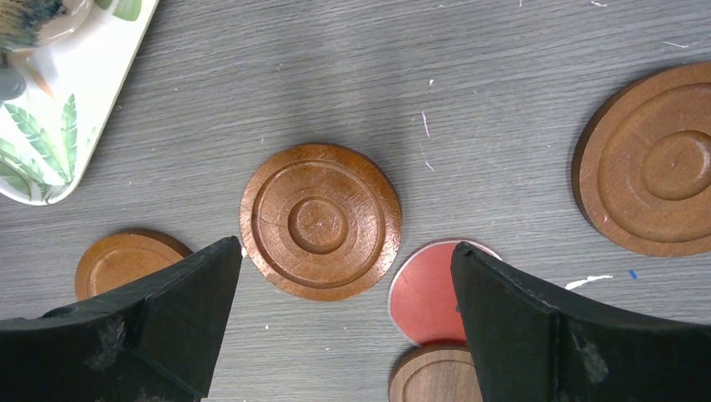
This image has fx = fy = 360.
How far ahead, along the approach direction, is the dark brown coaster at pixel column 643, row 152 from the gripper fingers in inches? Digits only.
2.8
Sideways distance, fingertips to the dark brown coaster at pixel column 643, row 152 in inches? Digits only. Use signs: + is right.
6.7
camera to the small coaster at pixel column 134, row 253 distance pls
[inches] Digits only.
10.5
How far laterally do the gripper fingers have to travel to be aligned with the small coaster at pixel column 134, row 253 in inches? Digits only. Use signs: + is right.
-6.2
